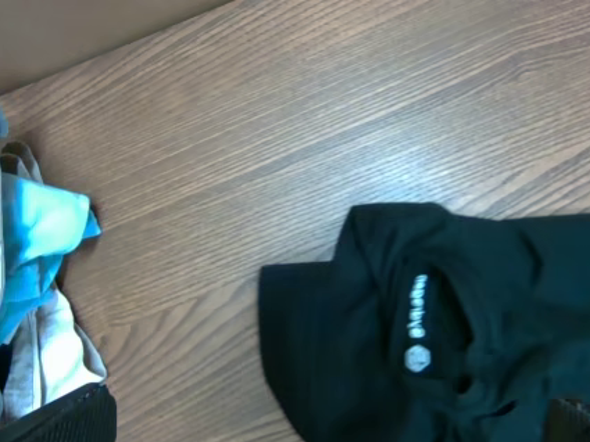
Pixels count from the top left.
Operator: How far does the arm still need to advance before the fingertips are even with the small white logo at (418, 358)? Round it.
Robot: 21 centimeters.
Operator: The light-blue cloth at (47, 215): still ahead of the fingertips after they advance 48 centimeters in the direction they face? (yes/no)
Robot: No.
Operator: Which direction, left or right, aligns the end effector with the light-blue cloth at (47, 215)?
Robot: Left.
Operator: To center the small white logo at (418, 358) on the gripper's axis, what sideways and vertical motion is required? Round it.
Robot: Right: 7 centimeters and down: 16 centimeters.
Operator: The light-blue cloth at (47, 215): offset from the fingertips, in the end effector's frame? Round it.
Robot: Left: 23 centimeters, down: 6 centimeters and forward: 27 centimeters.
